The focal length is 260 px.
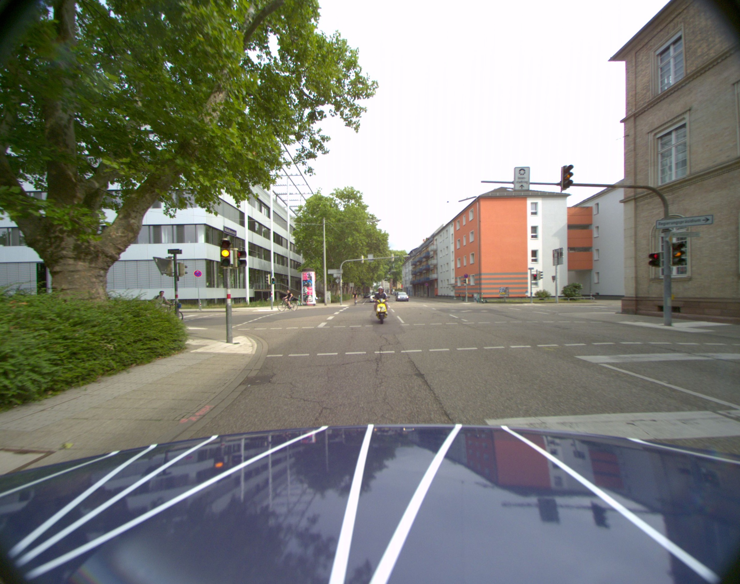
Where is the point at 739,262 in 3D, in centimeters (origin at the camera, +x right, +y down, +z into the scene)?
(1333, -117, 940)

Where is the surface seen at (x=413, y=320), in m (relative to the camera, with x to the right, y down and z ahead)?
(2.23, 1.32, 13.65)

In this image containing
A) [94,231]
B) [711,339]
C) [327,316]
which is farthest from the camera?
[327,316]

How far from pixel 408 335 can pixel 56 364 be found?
8145mm

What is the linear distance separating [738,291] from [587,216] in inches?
1073

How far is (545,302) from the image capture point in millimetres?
25816

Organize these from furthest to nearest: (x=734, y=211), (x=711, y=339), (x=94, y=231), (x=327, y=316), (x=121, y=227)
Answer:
(x=327, y=316)
(x=734, y=211)
(x=711, y=339)
(x=121, y=227)
(x=94, y=231)

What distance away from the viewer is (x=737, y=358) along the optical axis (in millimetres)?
5600

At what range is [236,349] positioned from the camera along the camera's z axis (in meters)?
7.76

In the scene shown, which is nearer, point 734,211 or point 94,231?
point 94,231

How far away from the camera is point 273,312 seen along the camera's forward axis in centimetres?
2049

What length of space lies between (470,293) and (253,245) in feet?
104

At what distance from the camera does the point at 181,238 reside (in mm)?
27756

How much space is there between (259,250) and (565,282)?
4190 cm

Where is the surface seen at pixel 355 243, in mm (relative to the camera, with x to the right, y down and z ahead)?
(-2374, -7740, 38868)

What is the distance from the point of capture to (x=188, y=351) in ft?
24.3

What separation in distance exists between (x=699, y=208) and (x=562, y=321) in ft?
21.7

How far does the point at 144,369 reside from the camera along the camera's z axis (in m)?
5.43

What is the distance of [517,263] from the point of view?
98.6ft

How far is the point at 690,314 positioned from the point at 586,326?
4581mm

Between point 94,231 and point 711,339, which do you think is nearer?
point 94,231

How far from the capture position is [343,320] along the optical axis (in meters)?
14.1

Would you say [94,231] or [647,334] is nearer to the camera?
[94,231]
